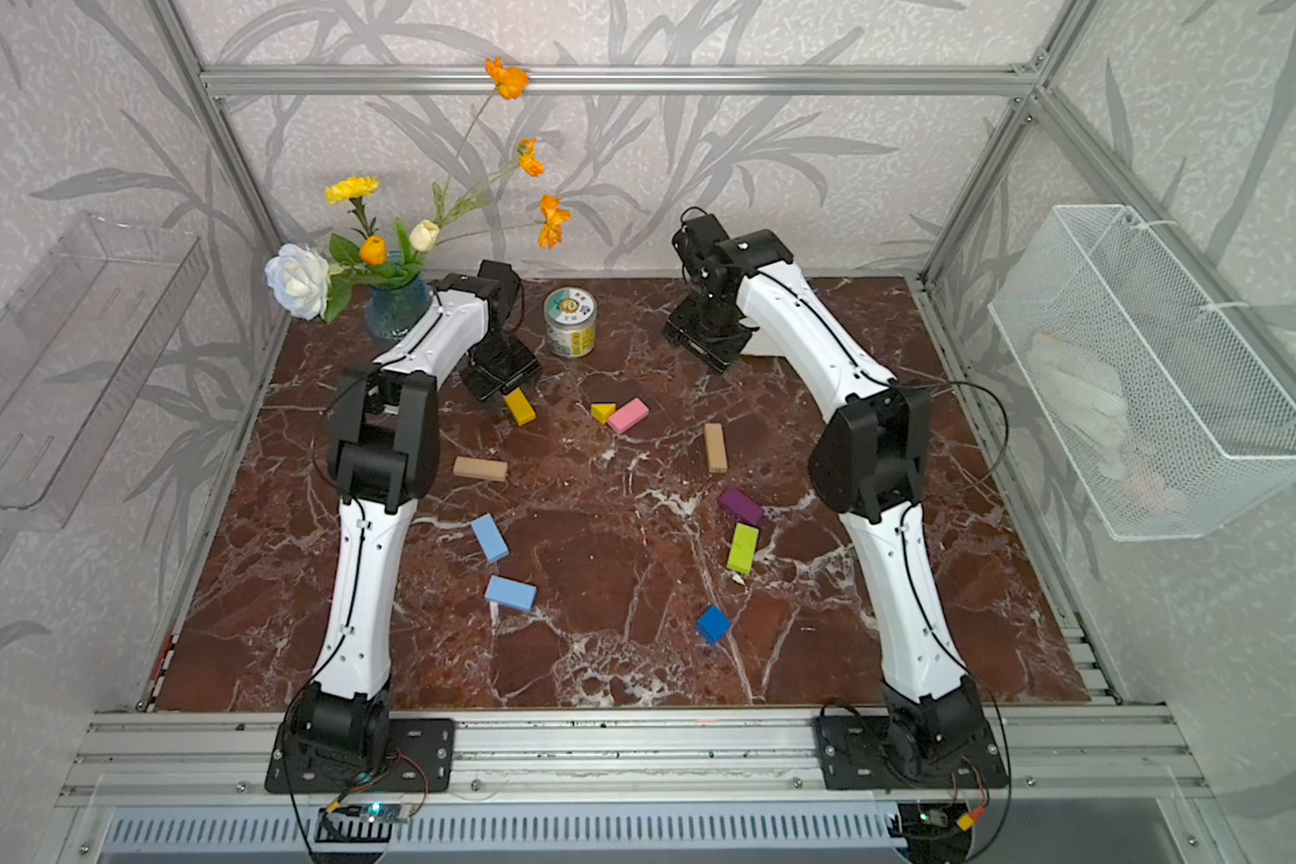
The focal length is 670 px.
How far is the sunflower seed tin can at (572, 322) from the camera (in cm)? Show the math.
Opposite edges: (572, 285), (572, 360)
True size ≈ 12.3 cm
Apparent size = 360 - 285 = 75 px
Depth = focal length × true size / apparent size = 670 × 12.3 / 75 = 109.9 cm
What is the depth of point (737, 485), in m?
0.97
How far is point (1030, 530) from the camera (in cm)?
96.8
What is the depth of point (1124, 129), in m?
0.84
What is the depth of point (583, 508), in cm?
94.9
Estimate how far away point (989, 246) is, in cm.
112.2
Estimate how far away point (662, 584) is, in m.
0.88
